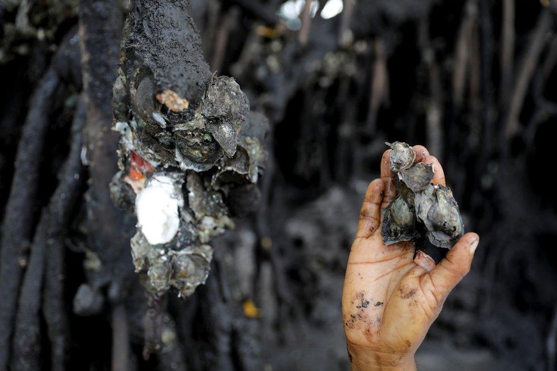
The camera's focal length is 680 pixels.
The span of the oyster cluster @ <188, 185> from edge to edge is 0.12 m.
Measured end to end, the orange shell fragment @ <173, 100> is approximately 0.02 m.
For the oyster @ <420, 206>, the width is 0.06 m.
